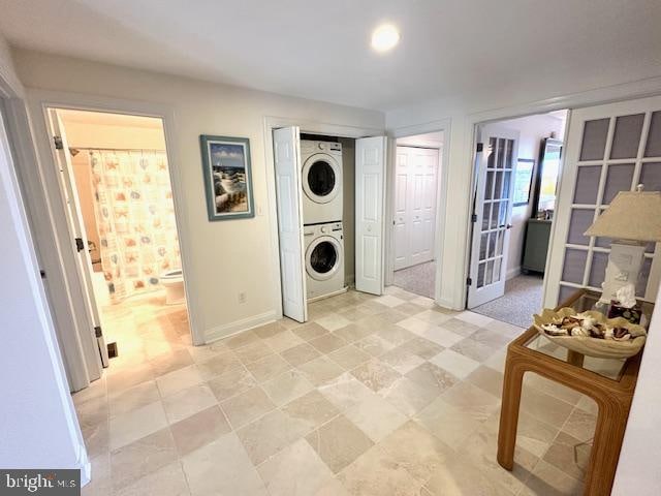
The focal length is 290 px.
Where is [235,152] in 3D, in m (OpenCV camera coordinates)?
(-0.85, -0.86, 2.58)

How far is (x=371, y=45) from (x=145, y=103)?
1683 millimetres

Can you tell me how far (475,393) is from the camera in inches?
78.0

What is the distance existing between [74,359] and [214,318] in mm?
988

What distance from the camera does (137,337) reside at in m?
2.82

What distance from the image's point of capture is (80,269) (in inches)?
82.4

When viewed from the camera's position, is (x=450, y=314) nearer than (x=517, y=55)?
No

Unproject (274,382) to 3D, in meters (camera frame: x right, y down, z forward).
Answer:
(-0.42, 1.00, 2.13)

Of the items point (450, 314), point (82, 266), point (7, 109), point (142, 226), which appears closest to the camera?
point (7, 109)

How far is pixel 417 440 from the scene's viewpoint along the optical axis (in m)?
1.62

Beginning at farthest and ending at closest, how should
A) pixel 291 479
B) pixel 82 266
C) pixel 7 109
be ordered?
pixel 82 266 → pixel 7 109 → pixel 291 479

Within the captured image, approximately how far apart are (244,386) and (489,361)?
1.92 metres

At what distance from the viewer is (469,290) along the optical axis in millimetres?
3219

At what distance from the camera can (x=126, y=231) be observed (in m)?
3.73

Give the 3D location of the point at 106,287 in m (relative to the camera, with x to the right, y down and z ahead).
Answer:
(-2.85, 0.51, 3.67)

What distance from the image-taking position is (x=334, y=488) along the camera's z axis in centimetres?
137

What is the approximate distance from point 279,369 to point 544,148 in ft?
15.1

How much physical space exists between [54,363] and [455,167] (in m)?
3.37

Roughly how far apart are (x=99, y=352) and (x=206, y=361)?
807 millimetres

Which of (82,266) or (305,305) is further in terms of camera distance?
(305,305)

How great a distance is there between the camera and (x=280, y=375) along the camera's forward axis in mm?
2211

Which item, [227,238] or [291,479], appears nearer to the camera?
[291,479]

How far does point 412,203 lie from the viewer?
477 centimetres
